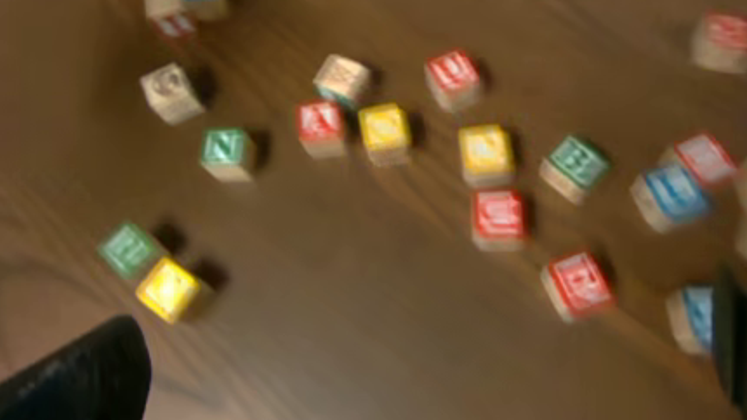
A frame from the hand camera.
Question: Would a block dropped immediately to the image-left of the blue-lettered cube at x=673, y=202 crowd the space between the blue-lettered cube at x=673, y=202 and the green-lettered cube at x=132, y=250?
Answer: Yes.

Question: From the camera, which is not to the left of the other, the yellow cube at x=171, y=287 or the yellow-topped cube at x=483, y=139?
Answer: The yellow-topped cube.

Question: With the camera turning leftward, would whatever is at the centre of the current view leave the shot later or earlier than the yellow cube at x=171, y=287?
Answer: Earlier.

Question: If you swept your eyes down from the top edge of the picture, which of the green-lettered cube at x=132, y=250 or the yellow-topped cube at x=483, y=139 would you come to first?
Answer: The yellow-topped cube.

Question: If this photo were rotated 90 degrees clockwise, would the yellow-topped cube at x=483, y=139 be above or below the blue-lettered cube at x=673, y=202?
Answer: Above.

